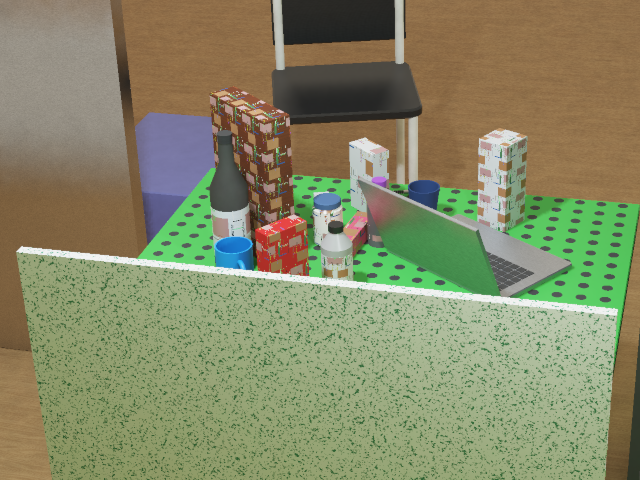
What's the depth of the bottle at <228, 194> in this frame?
A. 2.66 metres
B. 4.45 metres
C. 0.95 metres
D. 1.59 metres
-> A. 2.66 metres
What's the depth of the jar at <325, 213> in this frame?
A. 2.81 metres
B. 1.70 metres
-> A. 2.81 metres
What's the depth of the box at <502, 179> in this frame?
A. 0.96 metres
B. 2.83 metres
C. 1.97 metres
D. 1.38 metres
-> B. 2.83 metres
